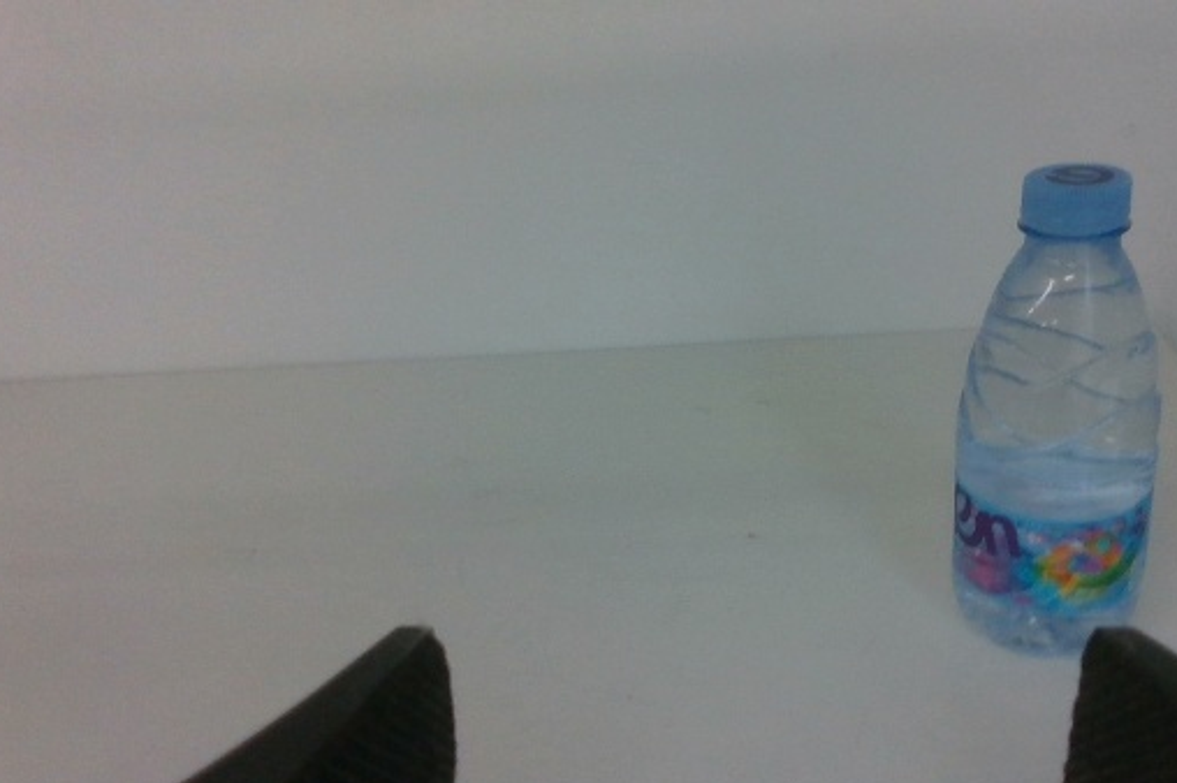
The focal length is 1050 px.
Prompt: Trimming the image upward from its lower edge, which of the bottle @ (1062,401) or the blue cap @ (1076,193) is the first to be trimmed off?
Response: The bottle.

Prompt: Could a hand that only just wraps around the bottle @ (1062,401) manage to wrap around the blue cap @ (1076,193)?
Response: Yes.

